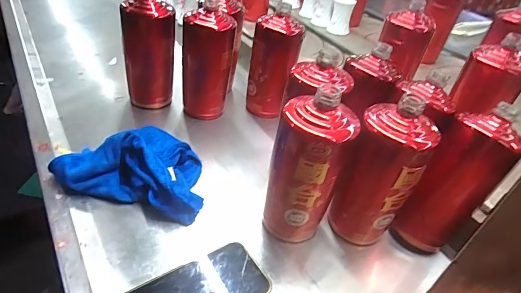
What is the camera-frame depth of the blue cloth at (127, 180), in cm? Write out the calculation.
Opposite edges: (51, 160), (202, 205)
True size across the view: about 21.7 cm
Size in pixels = sqrt((202 - 51)^2 + (205 - 160)^2) = 158 px
Focal length: about 350 px
Depth = focal length * true size / size in pixels = 350 * 21.7 / 158 = 48.1 cm
